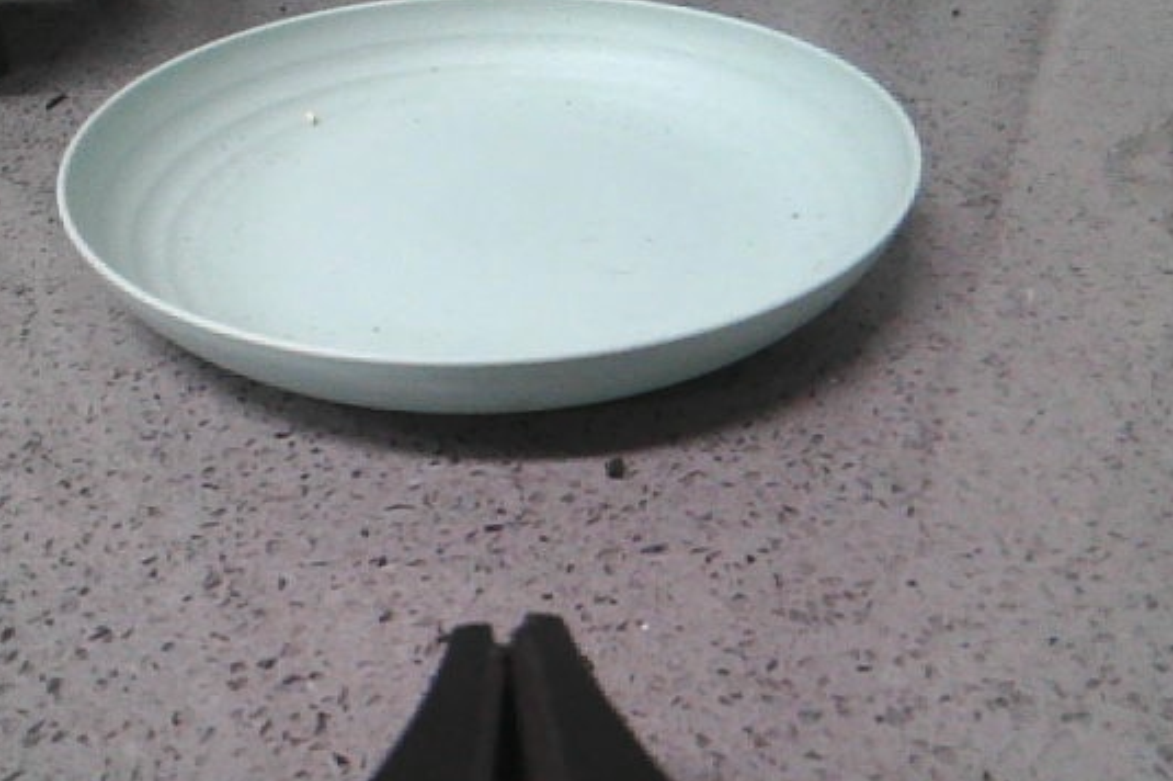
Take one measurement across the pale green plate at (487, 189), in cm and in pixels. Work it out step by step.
Real size ~ 18.1 cm
Opposite edges: (58, 204), (913, 204)
Size in the image = 913 - 58 = 855 px
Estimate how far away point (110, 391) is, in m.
0.225
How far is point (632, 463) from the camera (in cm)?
20.2
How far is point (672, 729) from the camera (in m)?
0.157
